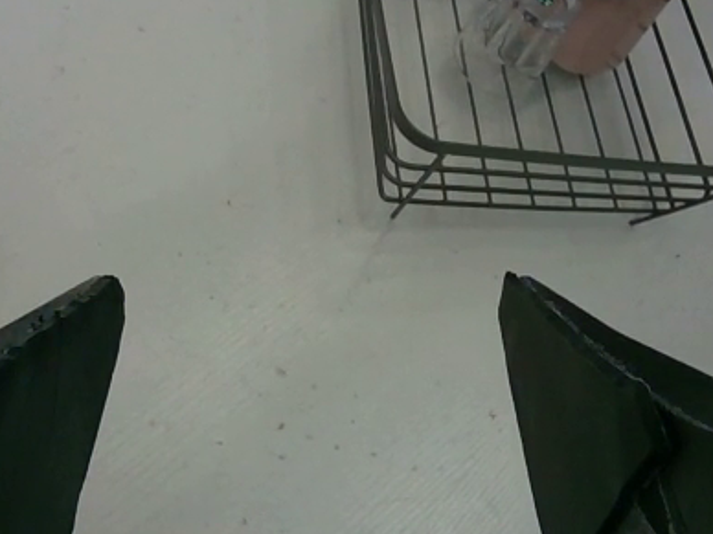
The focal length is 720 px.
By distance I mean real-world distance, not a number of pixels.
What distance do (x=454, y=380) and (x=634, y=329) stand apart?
0.133 m

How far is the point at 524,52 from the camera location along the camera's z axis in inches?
17.69

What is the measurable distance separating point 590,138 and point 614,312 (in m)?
0.132

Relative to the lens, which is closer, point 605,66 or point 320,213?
point 320,213

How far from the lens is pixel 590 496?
0.103 meters

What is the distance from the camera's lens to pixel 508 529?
1.316ft

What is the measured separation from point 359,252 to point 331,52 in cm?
15.0

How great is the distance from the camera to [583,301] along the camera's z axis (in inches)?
18.34

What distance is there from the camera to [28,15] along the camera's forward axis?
0.439 meters

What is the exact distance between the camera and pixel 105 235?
402mm

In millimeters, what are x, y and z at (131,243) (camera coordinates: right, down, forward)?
(-128, -14, 404)

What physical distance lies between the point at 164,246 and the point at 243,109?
0.352 feet

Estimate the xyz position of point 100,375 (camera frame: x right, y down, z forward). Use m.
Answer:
(-0.048, 0.020, 0.136)

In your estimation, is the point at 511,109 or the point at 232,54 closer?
the point at 232,54

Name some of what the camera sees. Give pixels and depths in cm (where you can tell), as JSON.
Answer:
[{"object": "dish rack", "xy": [386, 127]}, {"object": "clear glass", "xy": [517, 26]}, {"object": "pink mug", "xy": [609, 17], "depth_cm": 45.1}]

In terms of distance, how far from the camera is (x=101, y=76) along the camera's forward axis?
0.437m

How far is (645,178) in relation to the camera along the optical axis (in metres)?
0.515

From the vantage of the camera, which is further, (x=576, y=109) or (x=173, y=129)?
(x=576, y=109)
